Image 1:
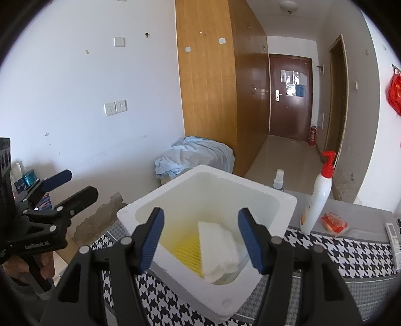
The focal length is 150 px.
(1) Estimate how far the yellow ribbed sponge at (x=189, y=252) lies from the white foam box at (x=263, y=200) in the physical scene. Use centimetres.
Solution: 16.4 centimeters
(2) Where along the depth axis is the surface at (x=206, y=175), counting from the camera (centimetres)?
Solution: 25.7 centimeters
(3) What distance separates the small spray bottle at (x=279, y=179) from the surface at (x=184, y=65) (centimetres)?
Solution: 145.1 centimeters
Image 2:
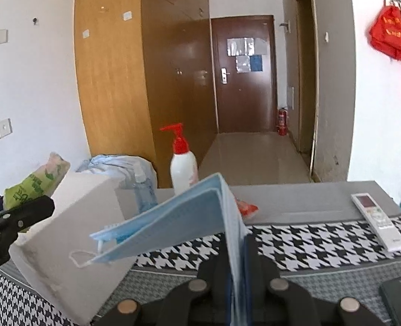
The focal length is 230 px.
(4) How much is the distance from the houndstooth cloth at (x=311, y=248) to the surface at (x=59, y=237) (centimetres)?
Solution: 37.5 centimeters
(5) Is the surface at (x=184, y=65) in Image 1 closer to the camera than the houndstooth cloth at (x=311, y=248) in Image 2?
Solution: no
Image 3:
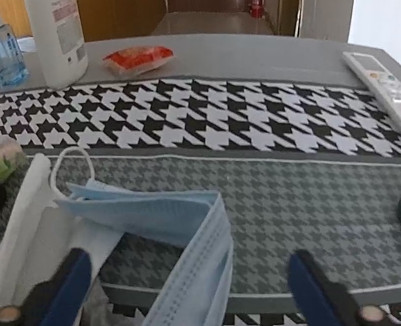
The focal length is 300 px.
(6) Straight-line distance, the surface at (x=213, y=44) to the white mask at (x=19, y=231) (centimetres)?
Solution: 35.2 centimeters
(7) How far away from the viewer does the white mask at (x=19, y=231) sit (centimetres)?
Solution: 12.8 centimeters
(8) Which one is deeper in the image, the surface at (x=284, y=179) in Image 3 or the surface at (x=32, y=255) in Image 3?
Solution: the surface at (x=284, y=179) in Image 3
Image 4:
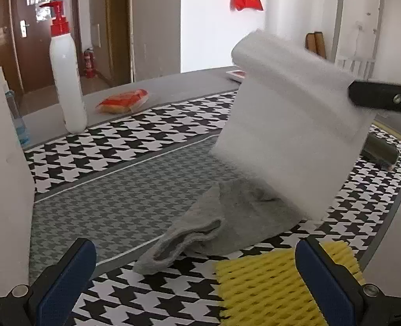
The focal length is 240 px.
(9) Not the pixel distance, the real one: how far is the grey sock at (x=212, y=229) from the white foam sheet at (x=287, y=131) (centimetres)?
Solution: 9.3 centimeters
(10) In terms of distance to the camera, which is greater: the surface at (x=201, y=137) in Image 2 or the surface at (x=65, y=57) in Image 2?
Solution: the surface at (x=201, y=137) in Image 2
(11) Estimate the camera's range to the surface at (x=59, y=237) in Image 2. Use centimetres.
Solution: 22.6 centimeters
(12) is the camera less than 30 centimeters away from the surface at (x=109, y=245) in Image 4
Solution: yes
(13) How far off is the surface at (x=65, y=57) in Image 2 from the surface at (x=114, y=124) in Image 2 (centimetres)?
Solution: 65.5 centimeters
